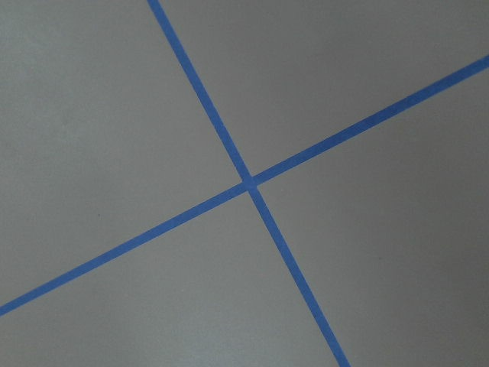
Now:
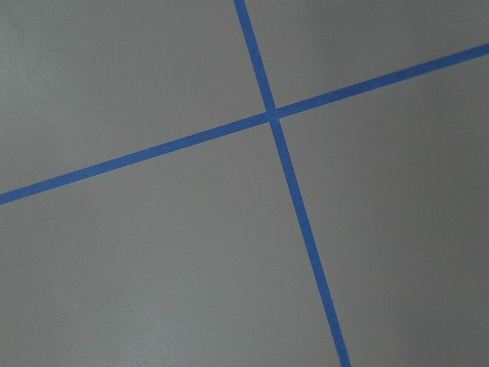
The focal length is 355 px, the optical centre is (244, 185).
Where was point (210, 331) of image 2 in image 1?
out of view
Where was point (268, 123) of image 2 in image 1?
[247, 192]
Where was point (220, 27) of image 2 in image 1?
[184, 109]
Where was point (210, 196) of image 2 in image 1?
[205, 270]
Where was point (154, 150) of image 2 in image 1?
[146, 235]
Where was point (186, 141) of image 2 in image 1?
[173, 222]
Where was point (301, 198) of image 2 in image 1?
[293, 259]
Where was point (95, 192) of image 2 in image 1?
[102, 281]
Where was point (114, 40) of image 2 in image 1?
[92, 141]
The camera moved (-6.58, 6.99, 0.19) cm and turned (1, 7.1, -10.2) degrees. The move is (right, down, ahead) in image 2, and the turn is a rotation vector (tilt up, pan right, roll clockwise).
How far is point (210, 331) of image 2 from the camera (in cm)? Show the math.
Match in image 1: out of view, so can't triangulate
Estimated depth: about 36.2 cm
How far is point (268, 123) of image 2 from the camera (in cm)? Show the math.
Match in image 1: (247, 192)
Lens distortion: small
With the camera's turn undone = (247, 192) rotated by (-1, -7.1, 10.2) degrees = (201, 195)
Disparity in y = 195 - 123 = 72 px
Pixels from centre = 195 - 185 = 10 px
Depth = (focal length * move down - pixels from centre * move ahead) / disparity = (355 * 6.99 - 10 * 0.19) / 72 = (2481.45 - 1.9) / 72 = 2479.55 / 72 = 34.4 cm
